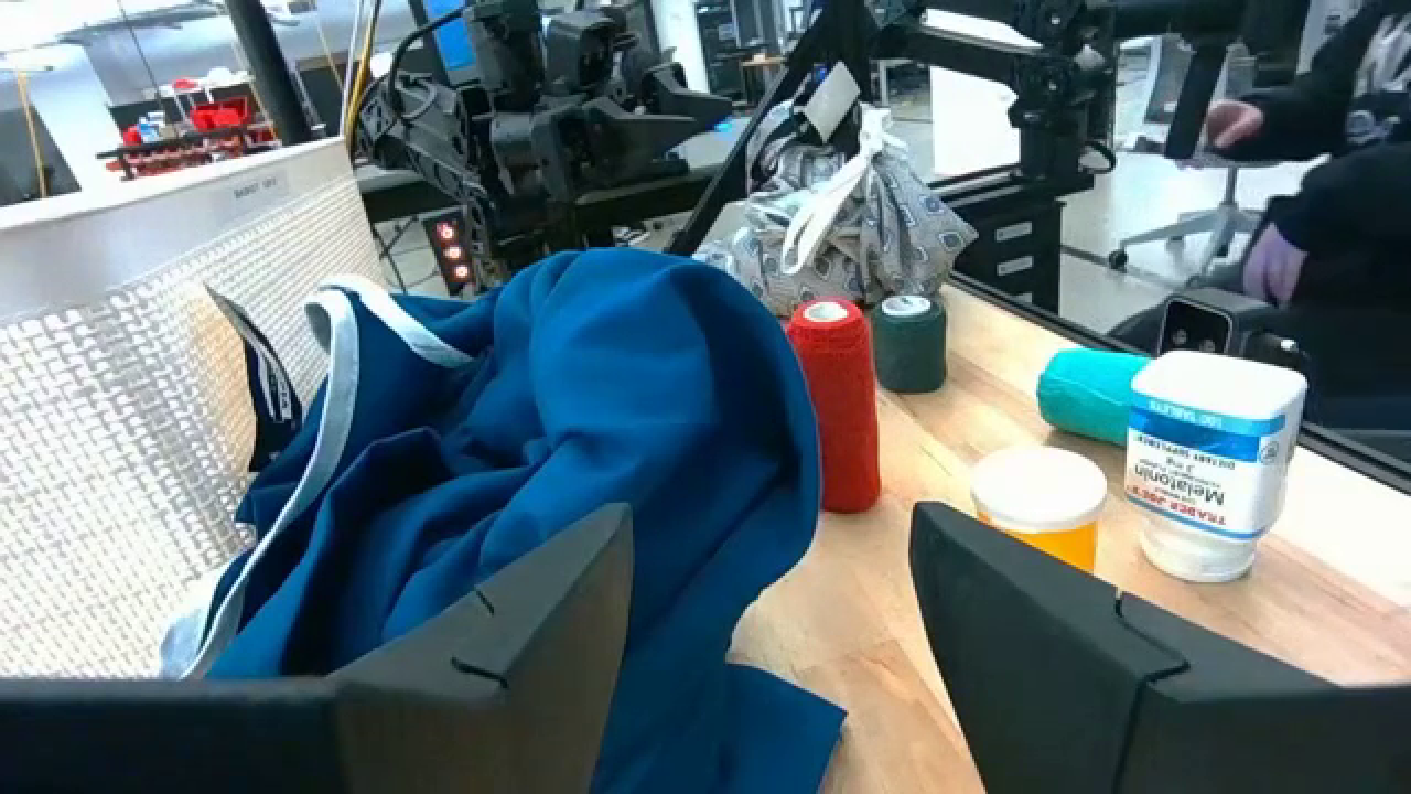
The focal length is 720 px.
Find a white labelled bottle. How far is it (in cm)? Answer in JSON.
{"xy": [1213, 462], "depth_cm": 25.9}
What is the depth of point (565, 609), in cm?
7.2
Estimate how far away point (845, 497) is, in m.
0.36
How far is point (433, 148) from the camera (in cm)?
70.0
